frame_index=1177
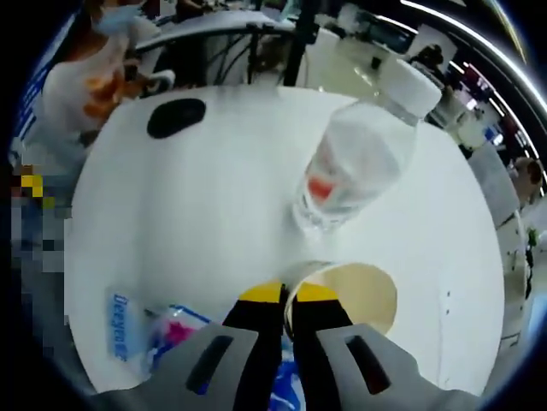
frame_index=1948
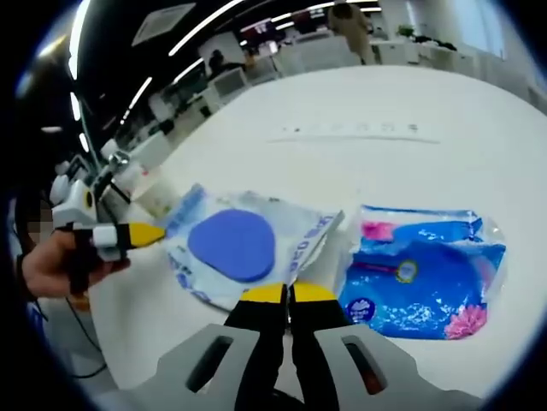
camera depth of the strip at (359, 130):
9.6 inches
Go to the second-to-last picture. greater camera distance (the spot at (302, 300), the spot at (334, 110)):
the spot at (334, 110)
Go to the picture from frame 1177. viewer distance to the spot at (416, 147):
13.3 inches
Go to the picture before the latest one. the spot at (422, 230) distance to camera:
8.9 inches
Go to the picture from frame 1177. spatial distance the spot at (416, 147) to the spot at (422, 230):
9.2 inches
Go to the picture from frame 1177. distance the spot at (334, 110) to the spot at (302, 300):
13.8 inches
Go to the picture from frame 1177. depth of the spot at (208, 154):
8.5 inches
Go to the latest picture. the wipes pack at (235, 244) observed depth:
6.7 inches
